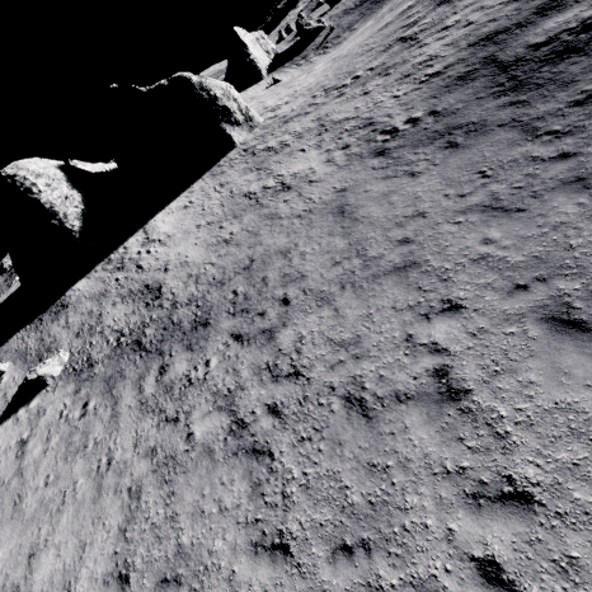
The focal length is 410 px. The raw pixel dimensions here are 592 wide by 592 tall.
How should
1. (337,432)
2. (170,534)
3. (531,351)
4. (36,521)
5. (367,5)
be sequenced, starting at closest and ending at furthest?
(531,351) < (337,432) < (170,534) < (36,521) < (367,5)

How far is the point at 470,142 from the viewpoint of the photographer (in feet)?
41.8

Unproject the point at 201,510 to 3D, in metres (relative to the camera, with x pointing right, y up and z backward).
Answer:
(-2.09, -4.75, -8.70)

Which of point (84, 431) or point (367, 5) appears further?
point (367, 5)

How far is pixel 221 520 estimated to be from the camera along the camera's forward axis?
8170 millimetres

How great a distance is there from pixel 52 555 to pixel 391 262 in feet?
38.7

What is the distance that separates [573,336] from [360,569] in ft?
16.8

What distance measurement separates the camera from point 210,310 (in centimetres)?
1552

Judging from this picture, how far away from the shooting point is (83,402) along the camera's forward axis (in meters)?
15.7

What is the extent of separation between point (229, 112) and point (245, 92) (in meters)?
35.9

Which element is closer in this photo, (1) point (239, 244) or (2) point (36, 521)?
(2) point (36, 521)

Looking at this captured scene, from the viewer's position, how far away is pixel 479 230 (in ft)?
32.1

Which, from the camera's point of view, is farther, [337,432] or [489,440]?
[337,432]

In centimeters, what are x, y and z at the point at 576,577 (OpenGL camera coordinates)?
(331, -332, -439)

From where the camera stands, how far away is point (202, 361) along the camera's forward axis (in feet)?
43.5

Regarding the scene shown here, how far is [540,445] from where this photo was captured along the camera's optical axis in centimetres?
564

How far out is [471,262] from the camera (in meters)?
9.19

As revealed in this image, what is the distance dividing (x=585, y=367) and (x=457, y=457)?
240 centimetres

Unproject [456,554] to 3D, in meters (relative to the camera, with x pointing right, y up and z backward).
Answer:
(2.24, -3.61, -5.28)

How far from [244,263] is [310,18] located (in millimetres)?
69138

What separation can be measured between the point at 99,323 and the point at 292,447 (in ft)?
50.3

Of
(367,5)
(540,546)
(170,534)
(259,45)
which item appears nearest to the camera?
(540,546)

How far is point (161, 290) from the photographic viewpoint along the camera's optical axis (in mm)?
19511
